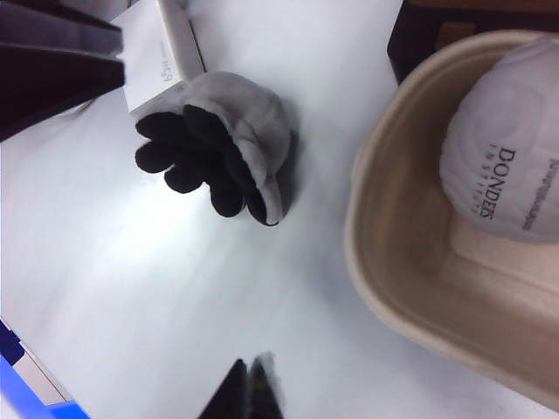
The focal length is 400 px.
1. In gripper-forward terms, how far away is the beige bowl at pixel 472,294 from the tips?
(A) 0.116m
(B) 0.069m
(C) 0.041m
B
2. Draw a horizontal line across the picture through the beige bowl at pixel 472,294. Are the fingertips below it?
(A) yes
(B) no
A
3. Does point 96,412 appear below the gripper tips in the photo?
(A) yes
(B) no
A
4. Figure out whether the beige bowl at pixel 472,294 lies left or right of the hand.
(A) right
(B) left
A
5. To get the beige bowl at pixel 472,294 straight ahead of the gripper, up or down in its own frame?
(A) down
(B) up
A
